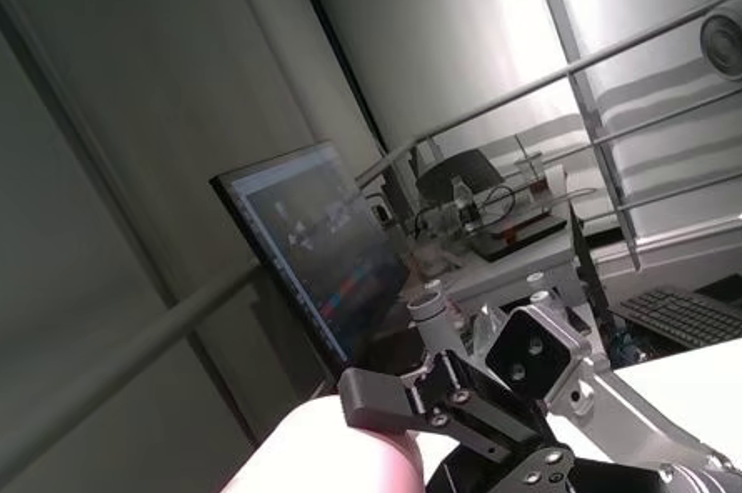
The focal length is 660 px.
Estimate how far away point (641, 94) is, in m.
2.811
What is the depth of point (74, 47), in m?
1.386
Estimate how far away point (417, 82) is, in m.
3.074
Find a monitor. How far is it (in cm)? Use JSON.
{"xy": [319, 247], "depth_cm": 117.2}
